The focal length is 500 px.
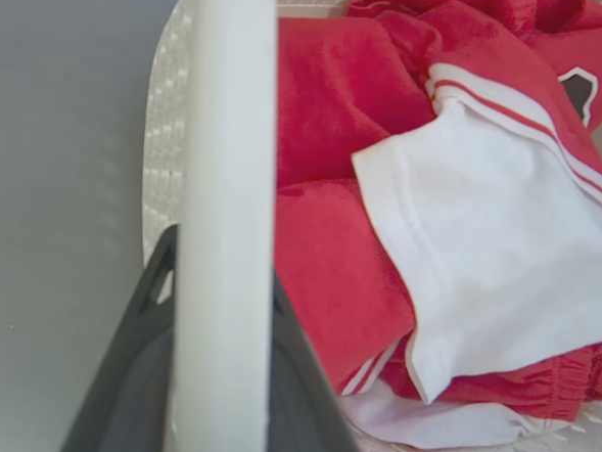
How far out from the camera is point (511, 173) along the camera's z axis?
0.561 ft

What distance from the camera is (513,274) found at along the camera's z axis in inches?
7.16

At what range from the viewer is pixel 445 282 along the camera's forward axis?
0.172 m

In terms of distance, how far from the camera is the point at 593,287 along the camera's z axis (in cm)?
20.0

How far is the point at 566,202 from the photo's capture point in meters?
0.181

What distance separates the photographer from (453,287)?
0.174 metres

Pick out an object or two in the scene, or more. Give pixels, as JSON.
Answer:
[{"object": "handle", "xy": [222, 117]}]
